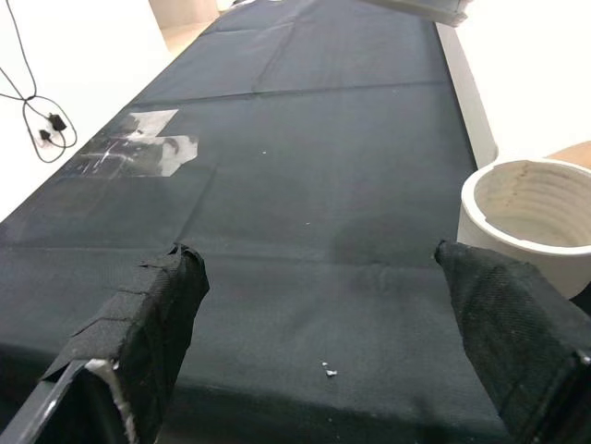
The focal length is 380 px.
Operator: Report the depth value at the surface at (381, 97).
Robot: 32.5 centimetres
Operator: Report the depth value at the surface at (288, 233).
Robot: 21.9 centimetres
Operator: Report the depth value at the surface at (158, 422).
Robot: 7.5 centimetres
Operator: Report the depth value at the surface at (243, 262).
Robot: 20.9 centimetres
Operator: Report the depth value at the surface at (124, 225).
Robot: 25.2 centimetres
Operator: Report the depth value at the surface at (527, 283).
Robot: 7.3 centimetres
